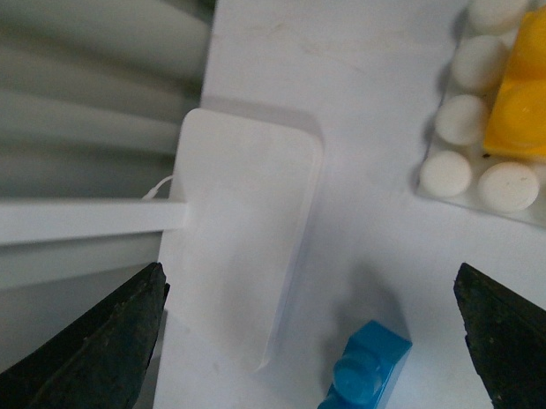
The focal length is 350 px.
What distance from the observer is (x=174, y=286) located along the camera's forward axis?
0.375 meters

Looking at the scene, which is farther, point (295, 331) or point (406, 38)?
point (295, 331)

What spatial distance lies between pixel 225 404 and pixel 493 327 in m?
0.340

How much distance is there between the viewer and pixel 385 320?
0.249 metres

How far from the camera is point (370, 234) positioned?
0.258m

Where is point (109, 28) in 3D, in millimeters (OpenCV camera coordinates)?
(-168, -181, 362)

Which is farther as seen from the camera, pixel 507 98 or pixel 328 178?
pixel 328 178

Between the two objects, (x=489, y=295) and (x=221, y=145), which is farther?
(x=221, y=145)

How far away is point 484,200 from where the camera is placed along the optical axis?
0.187 meters

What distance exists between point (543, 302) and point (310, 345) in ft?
0.533

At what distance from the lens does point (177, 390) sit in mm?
405

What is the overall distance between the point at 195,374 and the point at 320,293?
19.8cm

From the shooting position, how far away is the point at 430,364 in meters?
0.232

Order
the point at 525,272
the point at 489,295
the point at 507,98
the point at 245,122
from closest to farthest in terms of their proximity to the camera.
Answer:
the point at 489,295 → the point at 507,98 → the point at 525,272 → the point at 245,122

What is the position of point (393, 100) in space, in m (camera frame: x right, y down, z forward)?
(0.084, -0.072, 0.247)

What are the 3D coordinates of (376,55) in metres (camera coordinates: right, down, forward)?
(0.074, -0.107, 0.254)

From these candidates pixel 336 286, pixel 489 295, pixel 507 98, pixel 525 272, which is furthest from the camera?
pixel 336 286

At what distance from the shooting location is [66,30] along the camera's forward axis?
0.342m

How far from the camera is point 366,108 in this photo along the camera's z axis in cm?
25.9

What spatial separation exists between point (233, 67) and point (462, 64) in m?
0.210

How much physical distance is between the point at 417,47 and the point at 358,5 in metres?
0.059

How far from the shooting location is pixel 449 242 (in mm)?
225

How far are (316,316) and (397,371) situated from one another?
0.250ft
